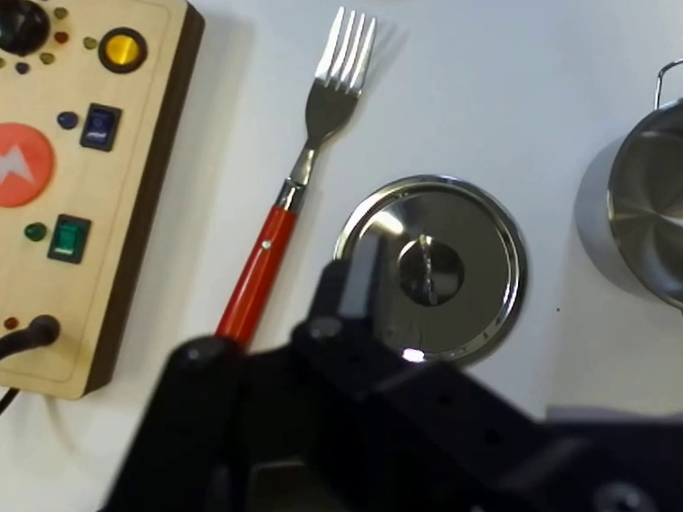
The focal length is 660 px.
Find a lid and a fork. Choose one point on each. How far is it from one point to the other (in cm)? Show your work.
Lid: at (451, 285), depth ≈ 34.0 cm
Fork: at (338, 82), depth ≈ 35.0 cm
Offset in the image plane ≈ 12.2 cm
Depth offset = 35.0 - 34.0 = 1.0 cm
Straight-line distance = √(offset in the image plane² + depth offset²) = √(12.2² + 1.0²) = 12.2 cm
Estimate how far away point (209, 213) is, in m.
0.346
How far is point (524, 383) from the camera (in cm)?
33.7
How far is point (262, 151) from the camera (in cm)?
35.0
